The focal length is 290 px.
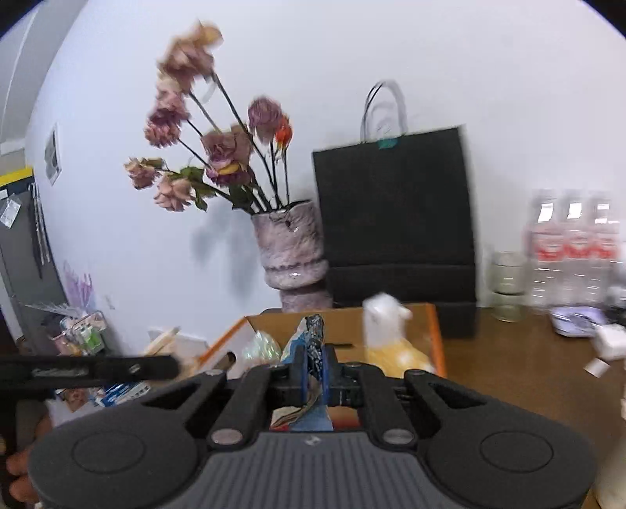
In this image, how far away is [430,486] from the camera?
40mm

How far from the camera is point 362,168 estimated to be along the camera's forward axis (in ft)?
1.370

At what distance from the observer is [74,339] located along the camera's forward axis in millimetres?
1221

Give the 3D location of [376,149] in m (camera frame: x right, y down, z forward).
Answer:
(0.094, -0.200, 0.400)

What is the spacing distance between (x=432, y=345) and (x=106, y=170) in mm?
1253

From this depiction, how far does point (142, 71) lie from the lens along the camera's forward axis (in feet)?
2.087

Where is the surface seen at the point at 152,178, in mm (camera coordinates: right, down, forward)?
(-330, -212, 499)

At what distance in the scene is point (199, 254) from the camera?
80.0 cm

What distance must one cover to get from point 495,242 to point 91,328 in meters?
1.755

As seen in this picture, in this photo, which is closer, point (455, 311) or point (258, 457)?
point (258, 457)

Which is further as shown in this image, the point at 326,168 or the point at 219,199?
the point at 219,199

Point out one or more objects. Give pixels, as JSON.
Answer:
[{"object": "blue pouch", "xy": [308, 352]}]

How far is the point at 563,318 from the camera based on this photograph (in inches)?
13.91

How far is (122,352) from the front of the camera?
4.805 feet

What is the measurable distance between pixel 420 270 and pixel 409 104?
0.291 metres

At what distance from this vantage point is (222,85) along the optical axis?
536mm

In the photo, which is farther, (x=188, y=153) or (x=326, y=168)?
(x=188, y=153)

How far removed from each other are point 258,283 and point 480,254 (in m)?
0.521
